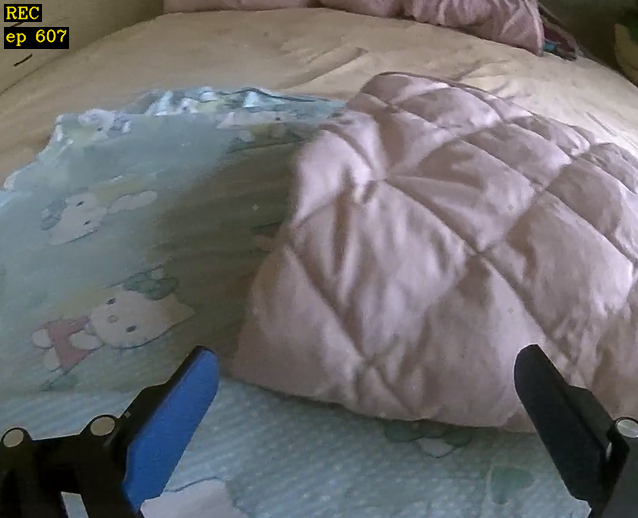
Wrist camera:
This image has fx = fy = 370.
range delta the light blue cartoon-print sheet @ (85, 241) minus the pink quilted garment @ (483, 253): 112 millimetres
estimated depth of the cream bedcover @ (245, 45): 702 millimetres
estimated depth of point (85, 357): 201 millimetres
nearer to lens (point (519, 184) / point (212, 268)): point (519, 184)
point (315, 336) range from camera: 163 millimetres
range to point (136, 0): 1738 millimetres
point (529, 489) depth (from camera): 148 millimetres
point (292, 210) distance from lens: 186 millimetres
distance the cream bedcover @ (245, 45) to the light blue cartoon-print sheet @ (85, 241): 622 millimetres
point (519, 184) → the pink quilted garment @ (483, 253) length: 61 millimetres
